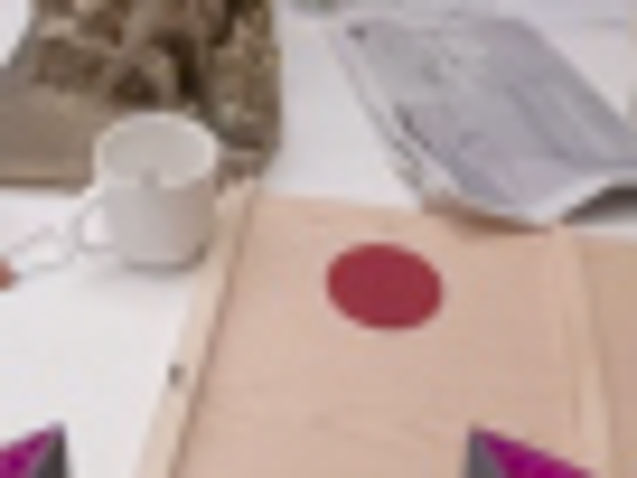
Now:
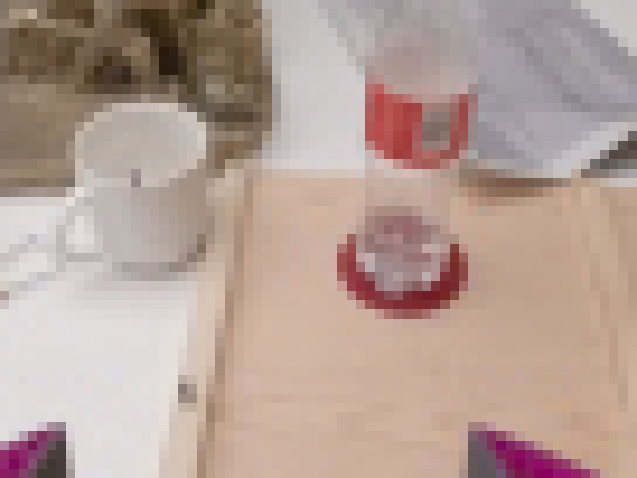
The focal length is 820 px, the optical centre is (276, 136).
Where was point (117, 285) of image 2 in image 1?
[122, 279]
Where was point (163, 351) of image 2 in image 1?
[159, 340]
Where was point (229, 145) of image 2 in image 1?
[236, 164]
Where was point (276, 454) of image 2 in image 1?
[252, 439]
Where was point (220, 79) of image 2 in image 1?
[233, 104]
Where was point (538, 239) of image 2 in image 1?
[512, 274]
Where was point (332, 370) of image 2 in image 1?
[311, 370]
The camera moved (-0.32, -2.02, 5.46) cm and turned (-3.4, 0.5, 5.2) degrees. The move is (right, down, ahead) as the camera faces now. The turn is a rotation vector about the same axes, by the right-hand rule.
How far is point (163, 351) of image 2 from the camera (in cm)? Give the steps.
In image 1: (159, 340)
Lens distortion: too large to triangulate
Estimated depth ≈ 50.3 cm
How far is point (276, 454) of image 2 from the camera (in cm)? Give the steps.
In image 1: (252, 439)
Lens distortion: too large to triangulate
Estimated depth ≈ 44.0 cm
